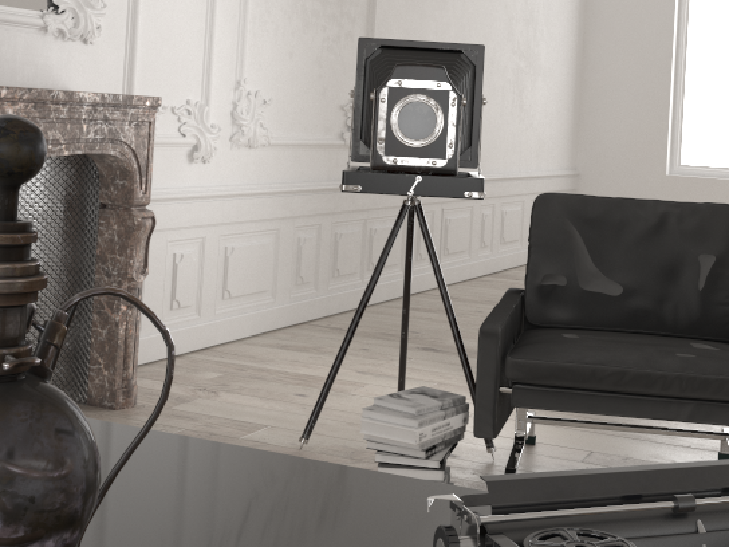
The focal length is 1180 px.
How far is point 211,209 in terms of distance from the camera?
6033 mm

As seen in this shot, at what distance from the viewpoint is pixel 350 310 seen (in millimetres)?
7535

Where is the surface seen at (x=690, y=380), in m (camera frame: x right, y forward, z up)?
(0.97, 3.54, -0.32)

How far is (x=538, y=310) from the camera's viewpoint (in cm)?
433

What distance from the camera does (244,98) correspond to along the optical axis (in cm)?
615

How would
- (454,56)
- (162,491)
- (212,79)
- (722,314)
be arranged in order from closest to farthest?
(162,491), (722,314), (454,56), (212,79)

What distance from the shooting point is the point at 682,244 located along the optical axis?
4.27 meters

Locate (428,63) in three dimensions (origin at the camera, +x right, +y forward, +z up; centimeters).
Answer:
(24, 450, 80)

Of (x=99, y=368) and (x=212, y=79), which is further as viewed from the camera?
(x=212, y=79)

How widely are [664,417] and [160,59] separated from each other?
3.06 meters

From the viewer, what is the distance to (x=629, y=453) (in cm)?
453

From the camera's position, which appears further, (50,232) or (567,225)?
(50,232)

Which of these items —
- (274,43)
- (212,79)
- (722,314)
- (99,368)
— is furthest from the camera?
(274,43)

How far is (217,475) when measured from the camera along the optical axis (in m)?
1.09

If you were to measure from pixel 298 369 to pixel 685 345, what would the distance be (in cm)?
234

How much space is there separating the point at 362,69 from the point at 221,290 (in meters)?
1.97

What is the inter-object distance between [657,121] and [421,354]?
18.8 feet

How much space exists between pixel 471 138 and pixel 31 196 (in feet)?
5.83

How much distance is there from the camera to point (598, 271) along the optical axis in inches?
169

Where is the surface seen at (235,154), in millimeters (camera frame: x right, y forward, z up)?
(-668, 6204, 616)

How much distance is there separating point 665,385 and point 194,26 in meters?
3.19

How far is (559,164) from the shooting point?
10992mm

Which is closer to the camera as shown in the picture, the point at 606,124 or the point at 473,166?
the point at 473,166
